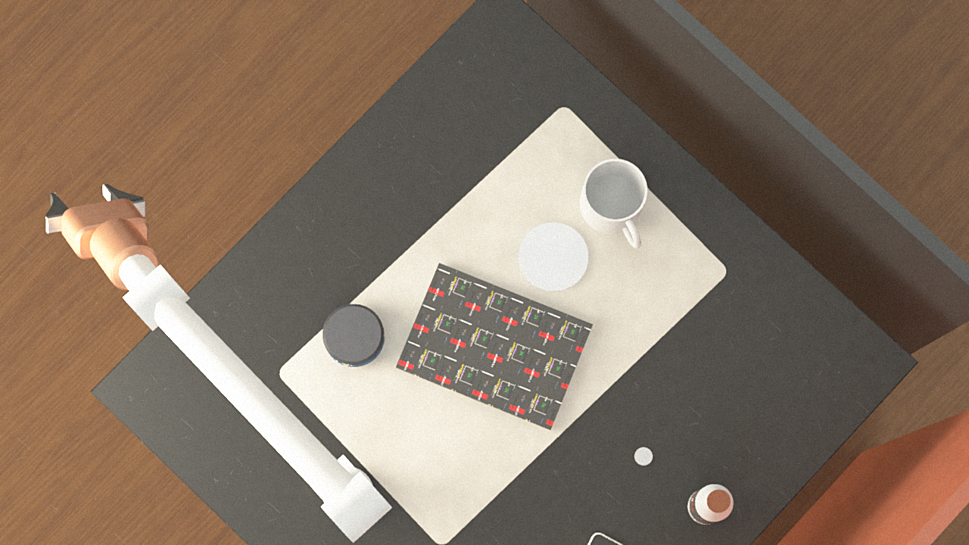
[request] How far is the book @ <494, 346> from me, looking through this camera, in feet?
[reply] about 9 feet
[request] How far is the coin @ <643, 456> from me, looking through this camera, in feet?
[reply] about 9 feet
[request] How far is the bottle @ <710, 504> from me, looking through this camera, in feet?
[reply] about 9 feet
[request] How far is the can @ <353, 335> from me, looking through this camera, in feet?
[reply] about 9 feet
